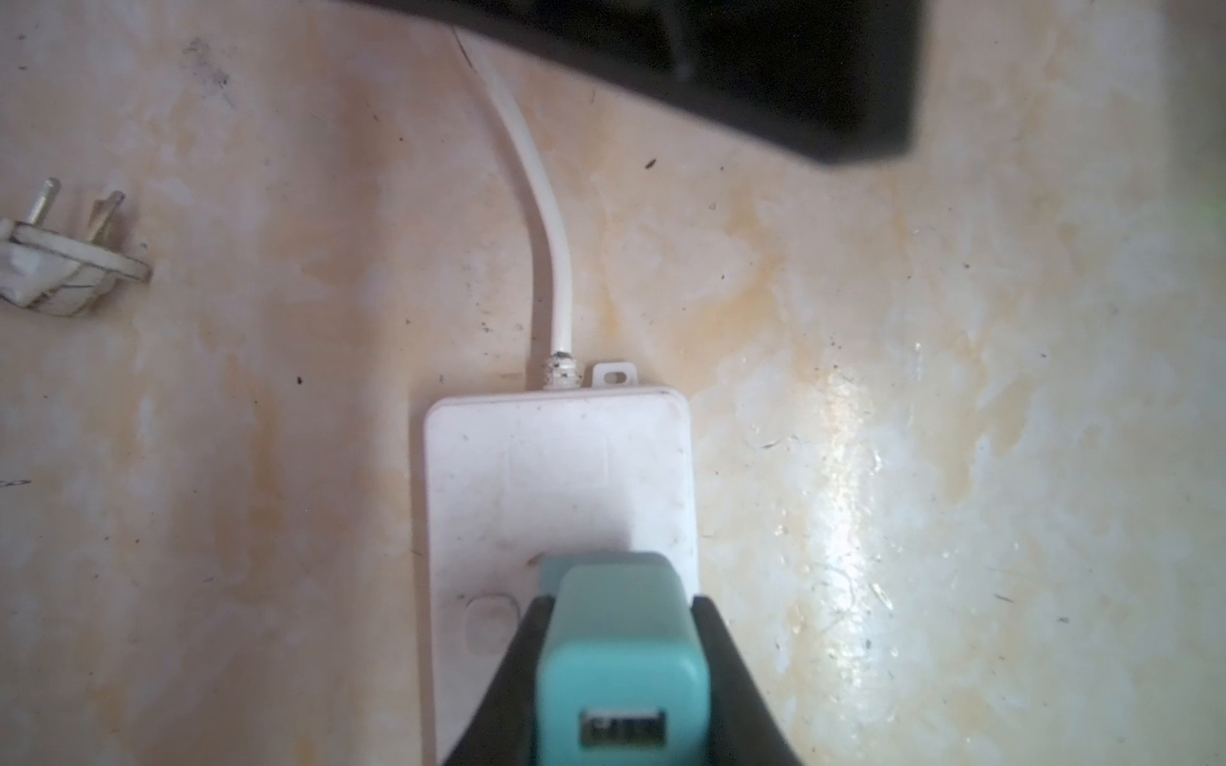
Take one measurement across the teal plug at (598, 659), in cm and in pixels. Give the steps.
Real size ≈ 2.5 cm
Edges: (539, 659), (705, 659)
Size in pixels = 705 − 539 = 166 px
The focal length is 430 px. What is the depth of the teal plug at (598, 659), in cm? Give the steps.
Depth = focal length × real size ÷ size in pixels = 430 × 2.5 ÷ 166 = 6.5 cm
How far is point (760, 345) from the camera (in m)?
0.154
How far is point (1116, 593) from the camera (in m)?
0.152
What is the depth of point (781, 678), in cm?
15.1
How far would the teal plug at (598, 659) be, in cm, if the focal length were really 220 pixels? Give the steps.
Depth = focal length × real size ÷ size in pixels = 220 × 2.5 ÷ 166 = 3.3 cm
